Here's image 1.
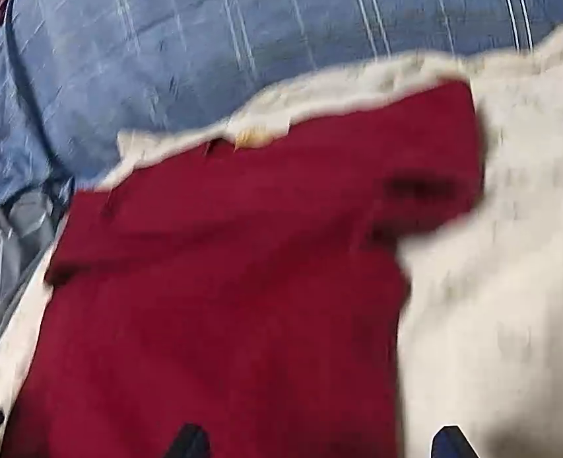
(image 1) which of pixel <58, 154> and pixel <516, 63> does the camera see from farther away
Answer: pixel <58, 154>
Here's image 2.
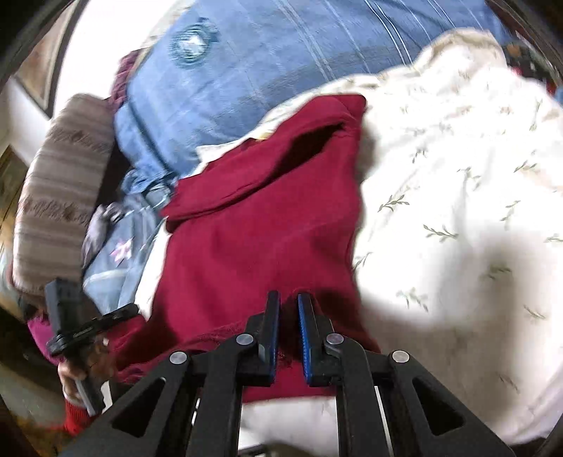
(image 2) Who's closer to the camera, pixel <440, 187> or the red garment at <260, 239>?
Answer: pixel <440, 187>
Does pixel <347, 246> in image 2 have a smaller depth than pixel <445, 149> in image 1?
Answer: yes
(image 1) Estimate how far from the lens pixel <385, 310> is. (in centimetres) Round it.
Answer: 18
